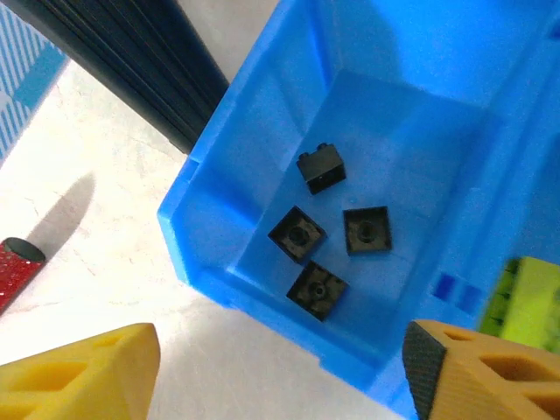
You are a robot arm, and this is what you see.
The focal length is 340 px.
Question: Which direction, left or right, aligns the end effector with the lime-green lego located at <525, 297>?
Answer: right

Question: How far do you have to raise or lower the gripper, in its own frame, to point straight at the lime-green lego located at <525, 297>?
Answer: down: 2.1in

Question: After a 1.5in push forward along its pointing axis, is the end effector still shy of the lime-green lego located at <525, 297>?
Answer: yep

